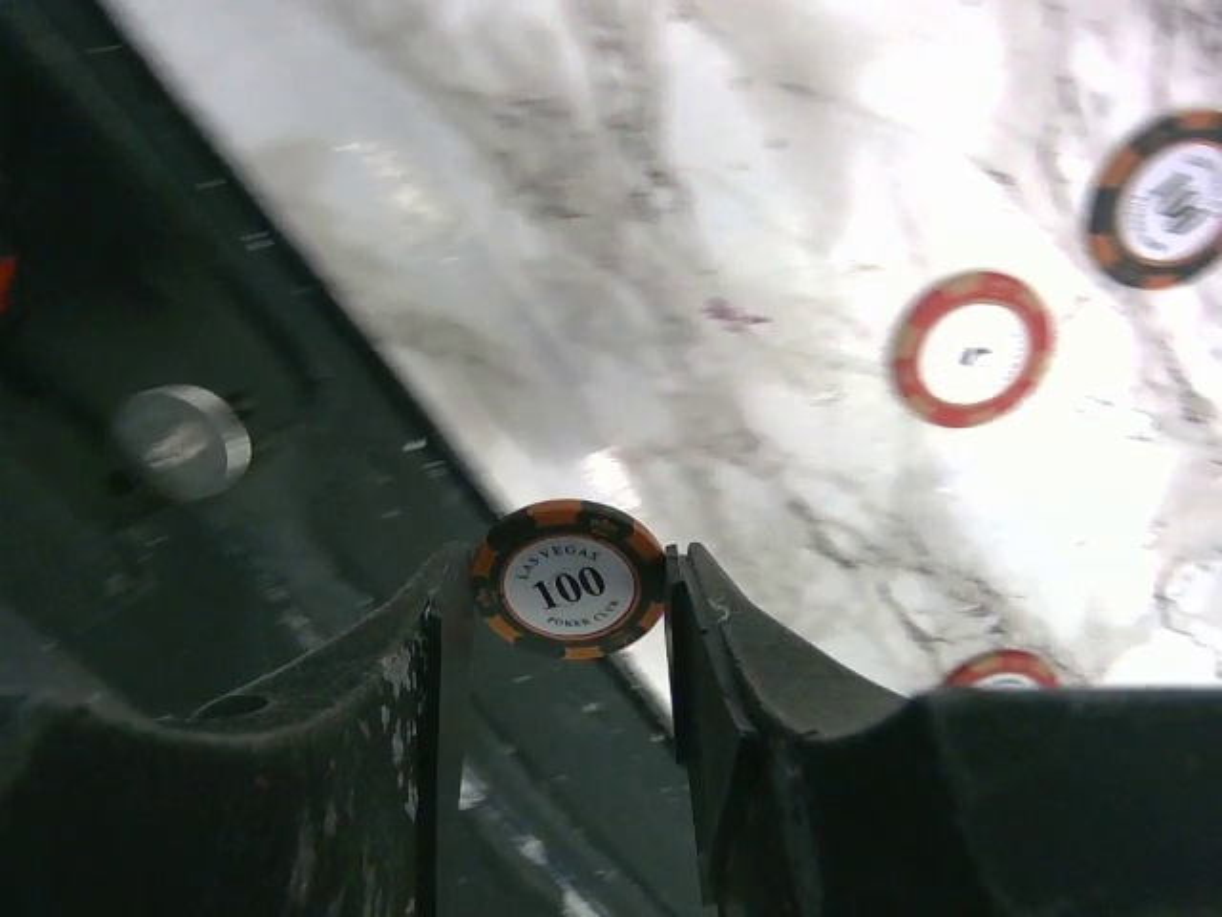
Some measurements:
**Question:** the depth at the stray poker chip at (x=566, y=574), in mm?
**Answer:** about 139 millimetres

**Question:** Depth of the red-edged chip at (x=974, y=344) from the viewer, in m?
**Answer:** about 0.188 metres

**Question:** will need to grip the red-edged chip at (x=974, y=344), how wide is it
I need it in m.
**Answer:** about 0.039 metres

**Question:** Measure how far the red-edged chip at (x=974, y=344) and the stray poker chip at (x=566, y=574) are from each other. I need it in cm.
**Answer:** about 12.2 centimetres

